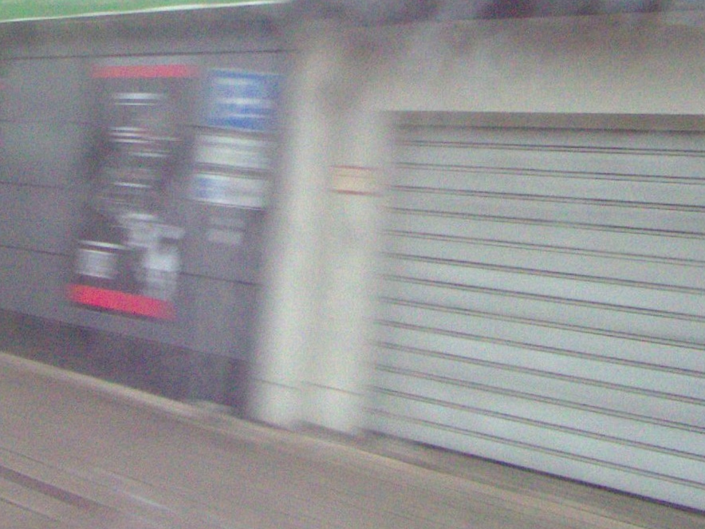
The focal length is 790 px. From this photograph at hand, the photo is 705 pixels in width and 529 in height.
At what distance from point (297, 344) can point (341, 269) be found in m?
0.65

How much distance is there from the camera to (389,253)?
6147 millimetres

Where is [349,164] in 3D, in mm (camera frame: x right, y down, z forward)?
(-31, -731, 6030)

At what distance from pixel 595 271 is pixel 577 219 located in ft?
1.17

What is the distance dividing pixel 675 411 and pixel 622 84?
203 cm

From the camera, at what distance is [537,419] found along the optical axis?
5.66 m

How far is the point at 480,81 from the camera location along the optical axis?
561cm

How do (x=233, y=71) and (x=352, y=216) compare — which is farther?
(x=352, y=216)

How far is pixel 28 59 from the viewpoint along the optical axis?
276 inches

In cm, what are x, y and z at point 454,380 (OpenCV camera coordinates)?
(74, 82, 594)

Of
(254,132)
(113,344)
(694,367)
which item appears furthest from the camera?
(113,344)

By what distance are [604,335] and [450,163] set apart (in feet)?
5.18

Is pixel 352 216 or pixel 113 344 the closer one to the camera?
pixel 352 216

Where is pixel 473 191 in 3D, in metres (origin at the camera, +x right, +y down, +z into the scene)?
(0.86, -0.51, 5.89)

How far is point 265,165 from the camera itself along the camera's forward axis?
5.72 meters

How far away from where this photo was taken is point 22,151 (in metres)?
6.94

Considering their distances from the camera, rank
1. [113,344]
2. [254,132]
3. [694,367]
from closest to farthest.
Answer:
[694,367], [254,132], [113,344]

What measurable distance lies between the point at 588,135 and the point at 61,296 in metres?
4.47

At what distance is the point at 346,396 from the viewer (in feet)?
19.6

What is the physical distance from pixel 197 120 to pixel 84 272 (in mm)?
1856

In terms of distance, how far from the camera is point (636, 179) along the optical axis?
549 cm

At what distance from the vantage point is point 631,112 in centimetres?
521
